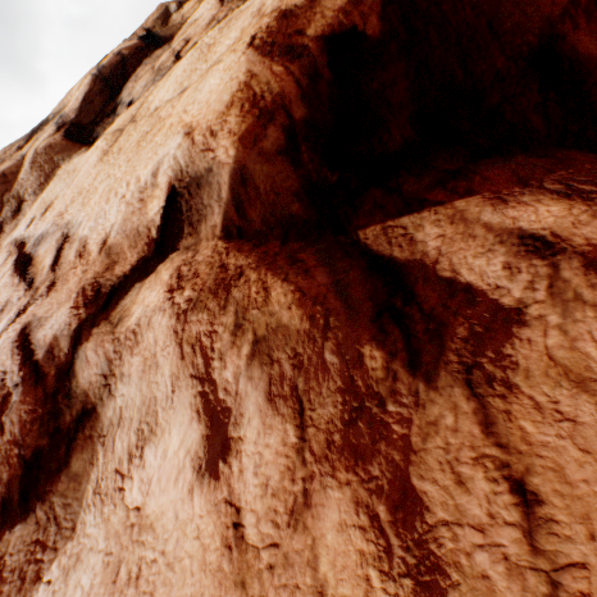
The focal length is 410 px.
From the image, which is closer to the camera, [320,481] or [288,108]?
[320,481]

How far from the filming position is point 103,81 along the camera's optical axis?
8277mm

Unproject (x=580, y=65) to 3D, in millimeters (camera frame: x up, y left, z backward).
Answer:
(1901, -2297, -3562)

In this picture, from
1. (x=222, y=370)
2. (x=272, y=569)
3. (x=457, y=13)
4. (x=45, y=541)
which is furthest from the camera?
(x=457, y=13)

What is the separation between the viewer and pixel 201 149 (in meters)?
3.51

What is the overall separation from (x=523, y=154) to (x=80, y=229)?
4.60 metres

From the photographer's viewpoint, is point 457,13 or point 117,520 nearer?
point 117,520

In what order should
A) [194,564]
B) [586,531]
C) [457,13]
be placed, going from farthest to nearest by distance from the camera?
[457,13]
[194,564]
[586,531]

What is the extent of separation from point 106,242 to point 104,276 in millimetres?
431

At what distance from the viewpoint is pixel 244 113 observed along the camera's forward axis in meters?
3.44

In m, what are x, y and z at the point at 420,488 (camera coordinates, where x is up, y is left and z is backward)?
(-0.88, -0.56, -1.91)

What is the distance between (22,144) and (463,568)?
504 inches

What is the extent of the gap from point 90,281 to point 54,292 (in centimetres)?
65

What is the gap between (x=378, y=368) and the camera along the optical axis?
2.34m

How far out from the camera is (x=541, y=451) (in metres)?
1.82

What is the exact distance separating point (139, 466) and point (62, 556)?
3.02ft

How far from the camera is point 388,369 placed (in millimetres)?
2322

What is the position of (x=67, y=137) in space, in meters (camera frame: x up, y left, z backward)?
(3.08, 4.45, -7.65)

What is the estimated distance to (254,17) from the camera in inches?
171

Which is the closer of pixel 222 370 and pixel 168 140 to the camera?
pixel 222 370

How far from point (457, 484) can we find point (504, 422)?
0.37m

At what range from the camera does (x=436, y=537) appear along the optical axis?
5.75ft

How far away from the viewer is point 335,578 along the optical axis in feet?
5.93
